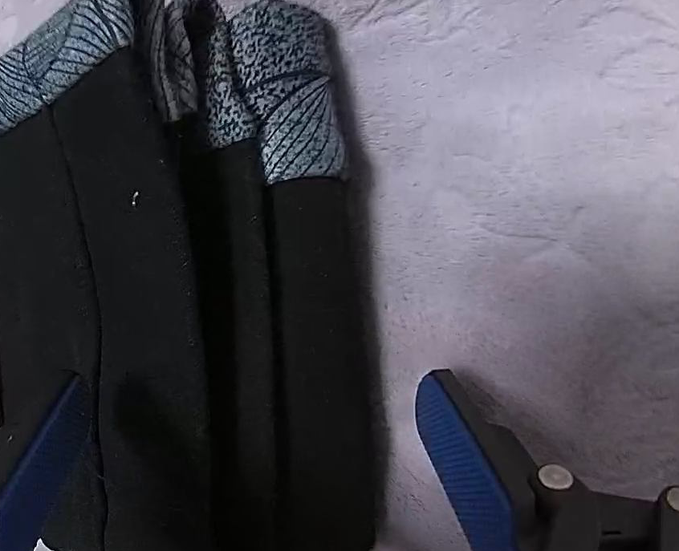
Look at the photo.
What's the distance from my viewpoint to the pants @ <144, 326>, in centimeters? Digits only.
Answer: 11.6
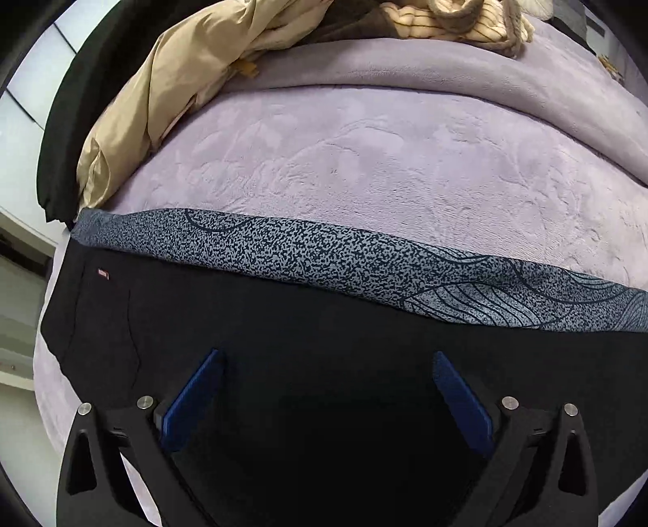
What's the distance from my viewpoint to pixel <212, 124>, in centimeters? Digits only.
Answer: 20.4
